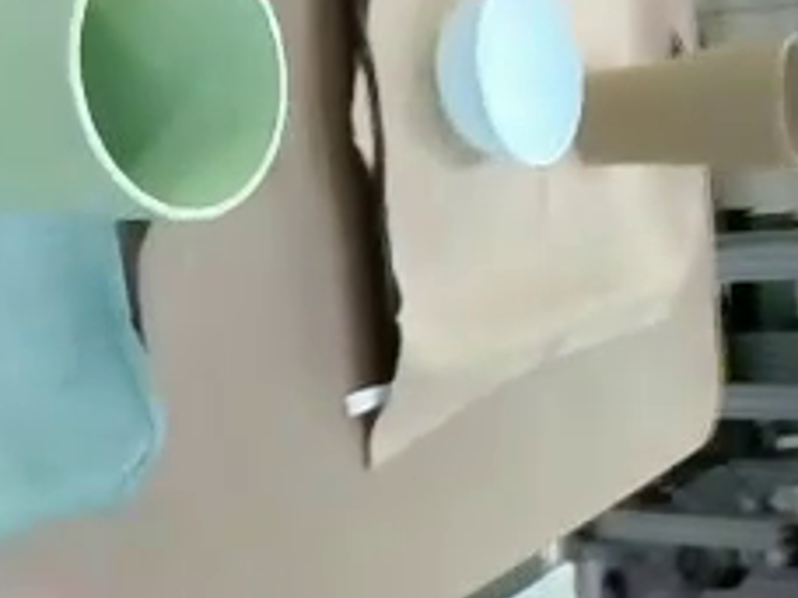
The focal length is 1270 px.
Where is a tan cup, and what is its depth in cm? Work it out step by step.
Pixel: (729, 106)
Edge pixels: (700, 50), (700, 166)
Size in the image = 166 - 50 = 116 px
Real size ≈ 7.7 cm
Depth = focal length · real size / size in the image = 1270 · 7.7 / 116 = 84.3 cm
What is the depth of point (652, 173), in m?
0.960
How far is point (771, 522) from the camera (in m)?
2.500
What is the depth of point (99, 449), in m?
0.516
